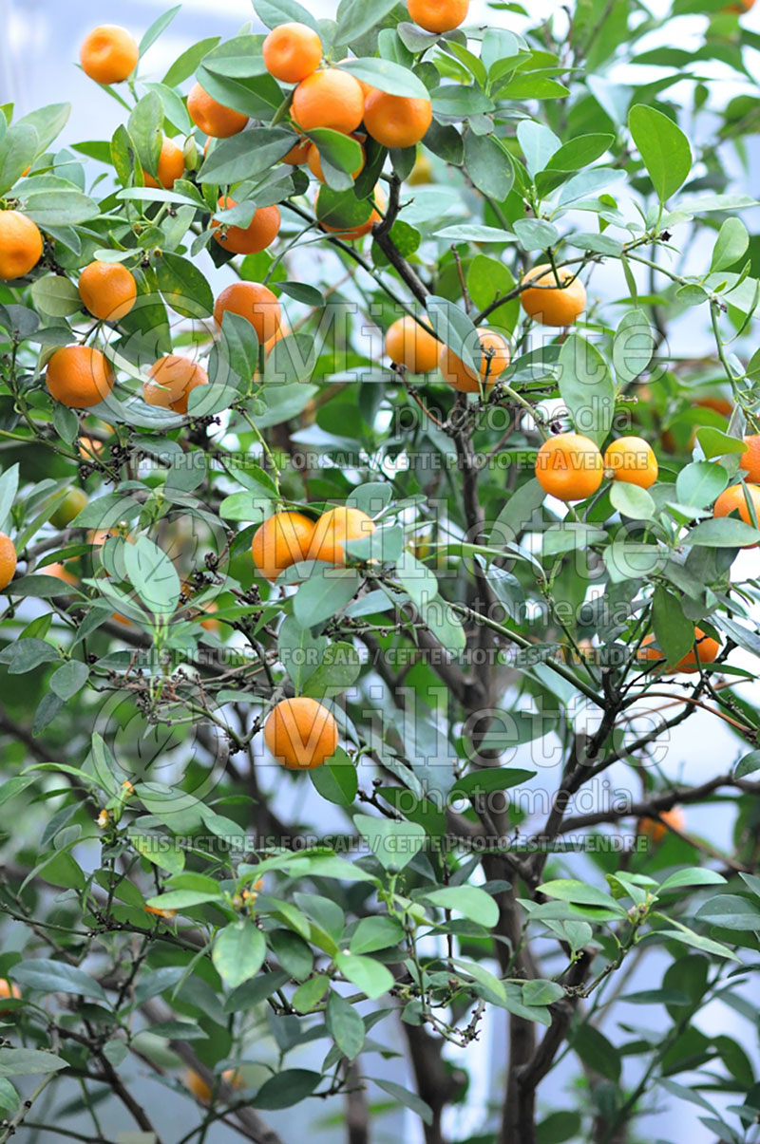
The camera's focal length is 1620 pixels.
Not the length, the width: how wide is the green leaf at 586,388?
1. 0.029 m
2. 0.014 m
1

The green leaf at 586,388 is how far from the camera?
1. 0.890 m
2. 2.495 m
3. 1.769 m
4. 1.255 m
1

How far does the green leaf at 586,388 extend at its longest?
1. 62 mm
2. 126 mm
1

